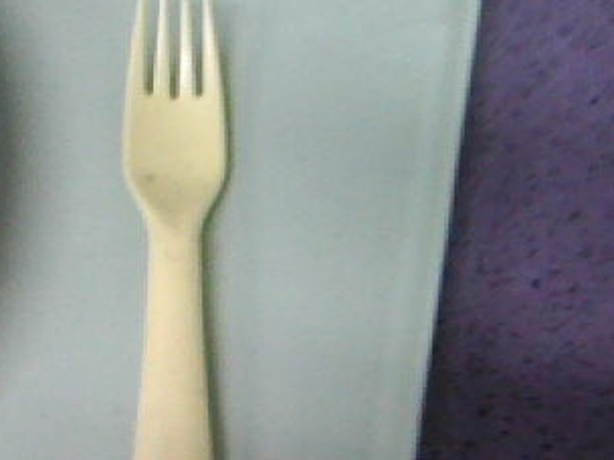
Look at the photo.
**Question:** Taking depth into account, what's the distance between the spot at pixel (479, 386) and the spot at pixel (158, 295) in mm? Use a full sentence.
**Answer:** A straight line from the spot at pixel (479, 386) to the spot at pixel (158, 295) would be 83 millimeters long.

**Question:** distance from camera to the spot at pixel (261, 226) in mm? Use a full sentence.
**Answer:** The range from the camera to the spot at pixel (261, 226) is 250 millimeters.

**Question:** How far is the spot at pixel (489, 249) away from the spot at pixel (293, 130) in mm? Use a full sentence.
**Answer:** From the spot at pixel (489, 249) to the spot at pixel (293, 130) it is 59 millimeters.

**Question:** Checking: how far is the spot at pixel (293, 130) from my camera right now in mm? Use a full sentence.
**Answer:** Along the camera's viewing axis, the spot at pixel (293, 130) is 256 millimeters out.

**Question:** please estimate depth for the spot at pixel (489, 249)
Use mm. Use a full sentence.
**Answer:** By my estimate, the spot at pixel (489, 249) is 256 millimeters from the camera.

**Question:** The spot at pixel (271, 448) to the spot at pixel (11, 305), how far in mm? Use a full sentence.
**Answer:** distance from the spot at pixel (271, 448) to the spot at pixel (11, 305) is roughly 72 millimeters

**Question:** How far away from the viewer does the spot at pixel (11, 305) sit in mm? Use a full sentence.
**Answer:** The camera depth at the spot at pixel (11, 305) is 241 millimeters.

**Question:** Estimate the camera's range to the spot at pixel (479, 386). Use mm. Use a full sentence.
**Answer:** The distance between the lens and the spot at pixel (479, 386) is 247 millimeters.

